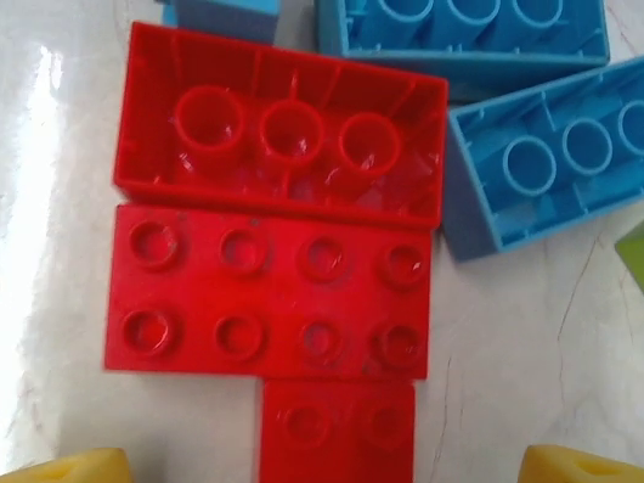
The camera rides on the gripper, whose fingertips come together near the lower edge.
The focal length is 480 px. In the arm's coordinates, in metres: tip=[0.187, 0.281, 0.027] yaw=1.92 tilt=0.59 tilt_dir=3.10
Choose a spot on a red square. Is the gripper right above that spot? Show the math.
Red square: at (335, 461)
Where the gripper would land: (325, 473)
Gap right in the picture ≈ 0.002 m
Gap up in the picture ≈ 0.002 m
Picture right, in the arm's axes = (cos(yaw), sin(yaw)) = (cos(1.92), sin(1.92)) = (-0.342, 0.940)
Picture up, in the arm's axes = (-sin(yaw), cos(yaw)) = (-0.940, -0.342)
Move = gap right × picture right + gap up × picture up = 0.002 × (-0.342, 0.940) + 0.002 × (-0.940, -0.342) = (-0.003, 0.001) m
Target = tip + move = (0.187, 0.281) + (-0.003, 0.001) = (0.184, 0.282) m
Distance to move = √((-0.003)² + 0.001²) = 0.003 m
Lined up (within 0.02 m)? 0.003 < 0.02, so yes
